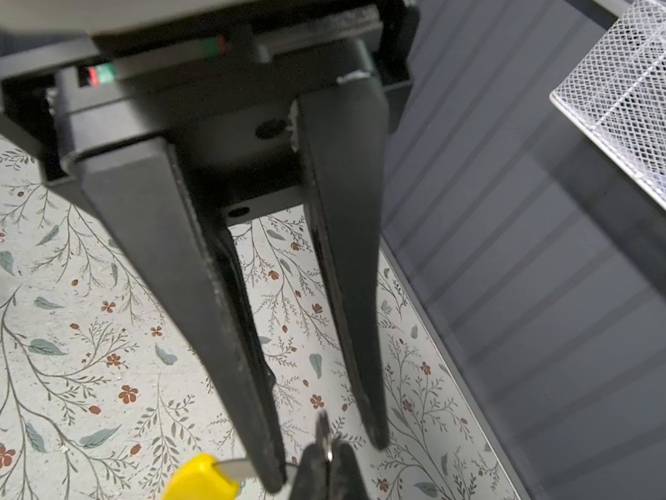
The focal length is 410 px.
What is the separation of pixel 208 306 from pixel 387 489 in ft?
1.450

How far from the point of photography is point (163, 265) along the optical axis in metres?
0.089

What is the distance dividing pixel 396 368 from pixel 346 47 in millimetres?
523

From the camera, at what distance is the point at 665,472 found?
0.452m

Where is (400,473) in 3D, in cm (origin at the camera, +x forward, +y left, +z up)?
(47.4, -7.6, -23.8)

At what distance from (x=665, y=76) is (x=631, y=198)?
155mm

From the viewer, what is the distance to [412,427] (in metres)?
0.522

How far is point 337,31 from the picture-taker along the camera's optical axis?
98 millimetres

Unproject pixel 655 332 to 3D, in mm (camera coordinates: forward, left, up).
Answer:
(457, -357, -85)

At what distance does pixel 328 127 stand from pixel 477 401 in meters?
0.640

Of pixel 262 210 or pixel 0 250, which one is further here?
pixel 0 250

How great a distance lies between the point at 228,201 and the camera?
13.0cm

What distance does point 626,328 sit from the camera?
0.478 meters

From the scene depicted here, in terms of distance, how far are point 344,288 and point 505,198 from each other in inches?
22.28

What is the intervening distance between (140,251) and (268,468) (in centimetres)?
5.4

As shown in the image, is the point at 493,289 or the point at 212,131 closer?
the point at 212,131

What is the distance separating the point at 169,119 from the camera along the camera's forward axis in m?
0.088

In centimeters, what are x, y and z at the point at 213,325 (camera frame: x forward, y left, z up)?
(9.1, 2.7, -1.6)

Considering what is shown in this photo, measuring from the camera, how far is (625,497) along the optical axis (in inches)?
18.97

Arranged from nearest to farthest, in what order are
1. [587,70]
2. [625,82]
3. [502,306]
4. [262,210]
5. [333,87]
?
1. [333,87]
2. [262,210]
3. [625,82]
4. [587,70]
5. [502,306]

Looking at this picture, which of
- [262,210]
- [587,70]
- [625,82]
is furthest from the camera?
[587,70]

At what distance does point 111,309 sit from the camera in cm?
43.1
